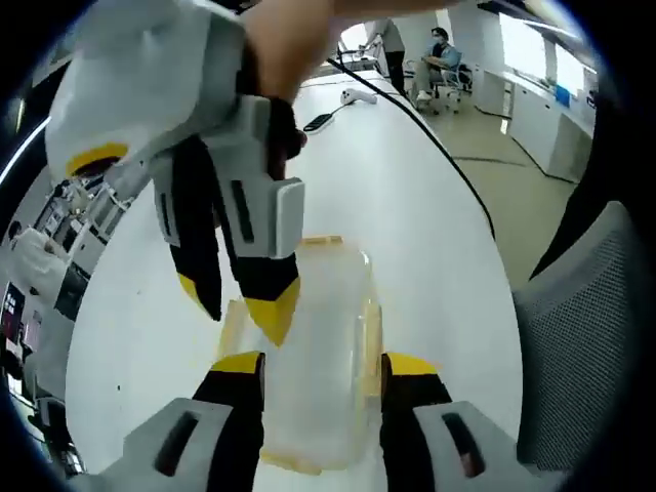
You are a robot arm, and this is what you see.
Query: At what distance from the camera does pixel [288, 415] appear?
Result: 16.7 centimetres.
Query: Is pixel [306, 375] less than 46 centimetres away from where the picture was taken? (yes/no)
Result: Yes.
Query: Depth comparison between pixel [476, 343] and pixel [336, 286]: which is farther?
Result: Pixel [336, 286].
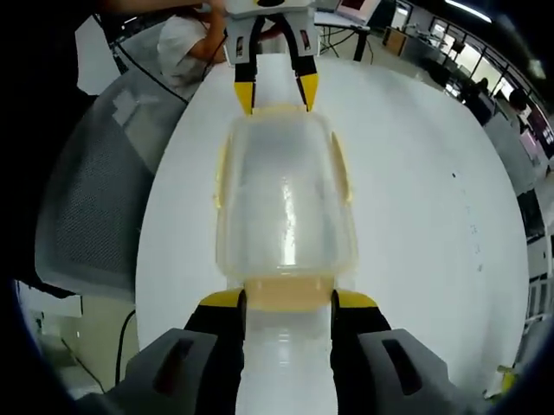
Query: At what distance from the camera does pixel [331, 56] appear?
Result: 45.8 centimetres.
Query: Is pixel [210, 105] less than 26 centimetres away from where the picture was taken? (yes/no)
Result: No.
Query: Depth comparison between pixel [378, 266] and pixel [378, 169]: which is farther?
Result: Pixel [378, 169].
